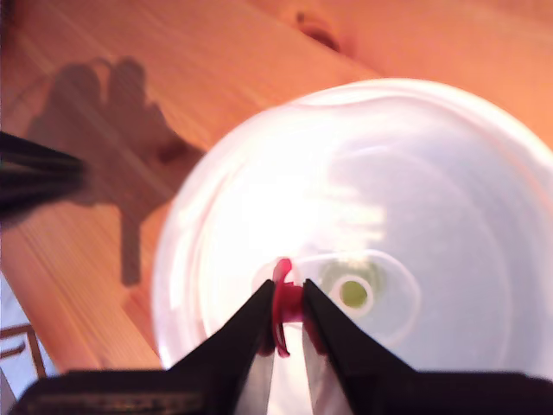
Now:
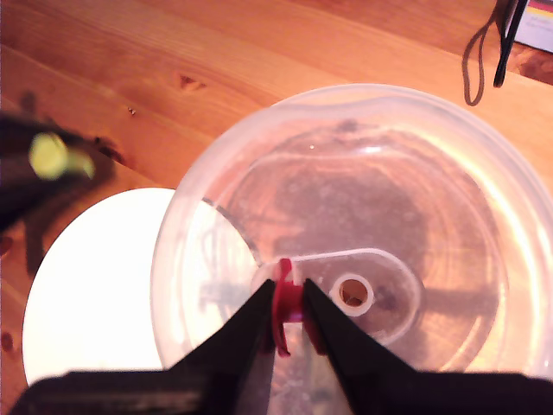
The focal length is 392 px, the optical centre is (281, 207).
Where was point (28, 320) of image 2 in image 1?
[205, 245]
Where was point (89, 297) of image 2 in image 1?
[283, 229]
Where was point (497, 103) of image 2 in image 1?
out of view
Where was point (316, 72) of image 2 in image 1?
out of view
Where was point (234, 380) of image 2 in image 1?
on the gripper
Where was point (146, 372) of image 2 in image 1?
on the gripper
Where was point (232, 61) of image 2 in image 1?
out of view
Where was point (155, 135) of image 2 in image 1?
[391, 13]
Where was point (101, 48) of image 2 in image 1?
out of view
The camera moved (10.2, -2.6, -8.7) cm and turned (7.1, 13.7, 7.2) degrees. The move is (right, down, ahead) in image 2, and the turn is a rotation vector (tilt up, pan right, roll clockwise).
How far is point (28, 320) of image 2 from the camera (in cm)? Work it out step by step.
Same point in image 1: (205, 245)
Lens distortion: small
Without the rotation = (205, 245) rotated by (-7.1, -13.7, -7.2) degrees = (107, 317)
Disparity in x = 107 - 28 = 79 px
Pixels from centre = 107 - 281 = -174 px
Depth = (focal length * move right - pixels from centre * move ahead) / disparity = (392 * 10.2 - (-174) * (-8.7)) / 79 = (3998.4 - 1513.8) / 79 = 2484.6 / 79 = 31.5 cm
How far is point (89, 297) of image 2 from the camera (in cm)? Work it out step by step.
Same point in image 1: (283, 229)
Lens distortion: small
Without the rotation = (283, 229) rotated by (-7.1, -13.7, -7.2) degrees = (193, 285)
Disparity in x = 193 - 89 = 104 px
Pixels from centre = 193 - 281 = -88 px
Depth = (focal length * move right - pixels from centre * move ahead) / disparity = (392 * 10.2 - (-88) * (-8.7)) / 104 = (3998.4 - 765.6) / 104 = 3232.8 / 104 = 31.1 cm
